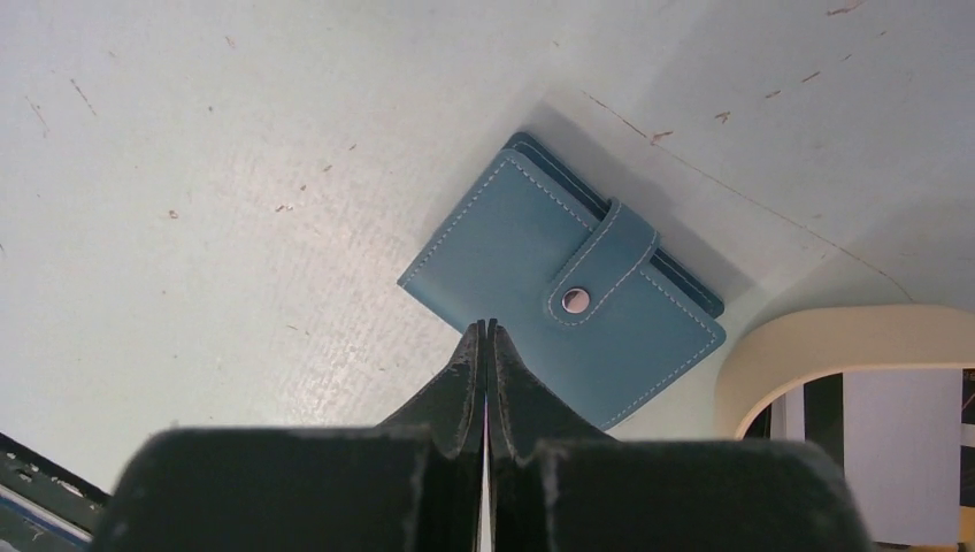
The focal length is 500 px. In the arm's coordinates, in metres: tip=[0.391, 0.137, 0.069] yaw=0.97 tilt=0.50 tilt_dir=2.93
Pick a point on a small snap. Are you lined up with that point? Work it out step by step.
Small snap: at (577, 296)
Spot straight below the gripper: (506, 282)
Gap right in the image ≈ 0.026 m
Gap up in the image ≈ -0.003 m
Image right, in the arm's axes = (cos(yaw), sin(yaw)) = (cos(0.97), sin(0.97)) = (0.565, 0.825)
Image up, in the arm's axes = (-sin(yaw), cos(yaw)) = (-0.825, 0.565)
Move = gap right × image right + gap up × image up = 0.026 × (0.565, 0.825) + (-0.003) × (-0.825, 0.565) = (0.017, 0.020) m
Goal = tip + move = (0.391, 0.137) + (0.017, 0.020) = (0.408, 0.157) m
Distance to move = √(0.017² + 0.020²) = 0.026 m
Lined up (within 0.02 m)? 0.026 ≥ 0.02, so no
